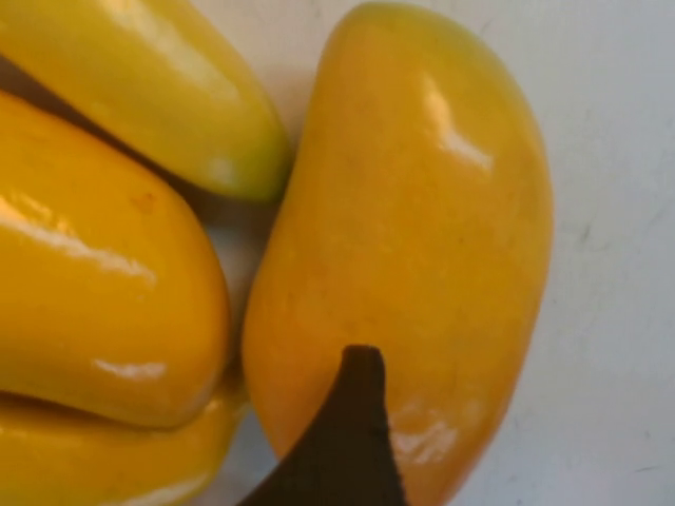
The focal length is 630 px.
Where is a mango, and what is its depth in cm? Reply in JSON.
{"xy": [116, 313], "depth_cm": 13.7}
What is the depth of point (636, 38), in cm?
16.2
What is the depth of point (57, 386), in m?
0.142
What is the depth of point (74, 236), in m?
0.131
